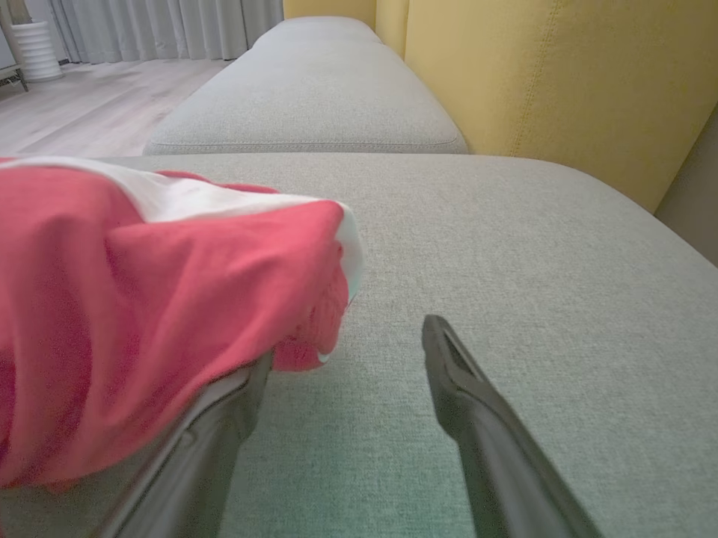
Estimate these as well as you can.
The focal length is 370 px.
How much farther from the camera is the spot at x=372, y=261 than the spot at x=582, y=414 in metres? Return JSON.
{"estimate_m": 0.077}
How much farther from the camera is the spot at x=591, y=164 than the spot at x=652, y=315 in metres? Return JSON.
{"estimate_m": 0.342}
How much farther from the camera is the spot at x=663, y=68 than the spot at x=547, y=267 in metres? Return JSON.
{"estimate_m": 0.235}
